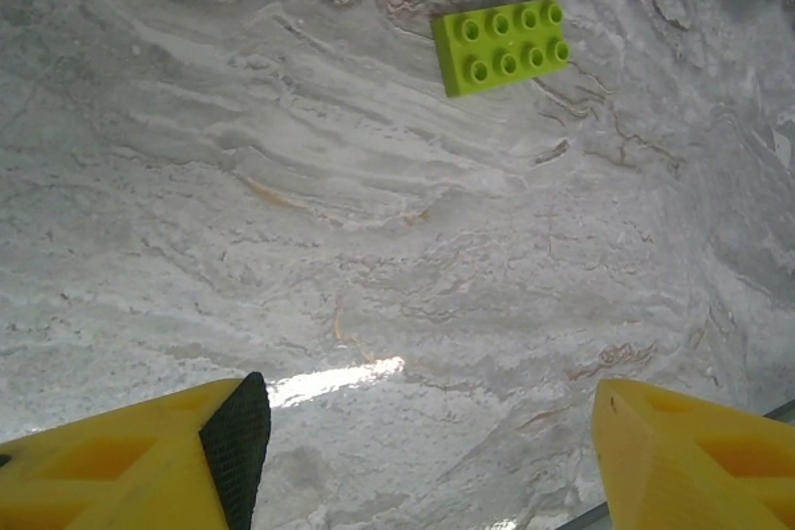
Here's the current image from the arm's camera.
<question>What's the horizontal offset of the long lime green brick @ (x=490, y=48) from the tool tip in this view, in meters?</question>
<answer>0.026 meters right or so.</answer>
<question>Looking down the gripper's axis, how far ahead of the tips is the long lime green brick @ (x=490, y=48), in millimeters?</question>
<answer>About 151 millimeters along the axis.</answer>
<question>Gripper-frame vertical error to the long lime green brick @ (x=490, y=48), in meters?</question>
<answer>The gripper should go 0.040 meters up.</answer>
